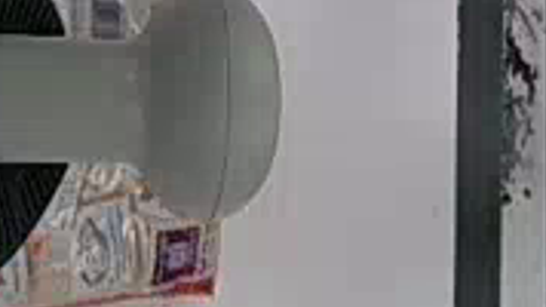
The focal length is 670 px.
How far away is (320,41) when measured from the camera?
0.468 m

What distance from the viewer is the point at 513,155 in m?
2.431

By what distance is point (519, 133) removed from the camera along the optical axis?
248.3 centimetres

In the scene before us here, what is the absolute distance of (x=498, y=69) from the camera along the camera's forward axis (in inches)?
93.03

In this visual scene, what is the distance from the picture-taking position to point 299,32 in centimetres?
45.1

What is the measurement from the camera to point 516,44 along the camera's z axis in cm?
248.8

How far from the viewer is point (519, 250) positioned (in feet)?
8.003

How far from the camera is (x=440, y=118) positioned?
23.13 inches

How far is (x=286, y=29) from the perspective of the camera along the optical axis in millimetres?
442
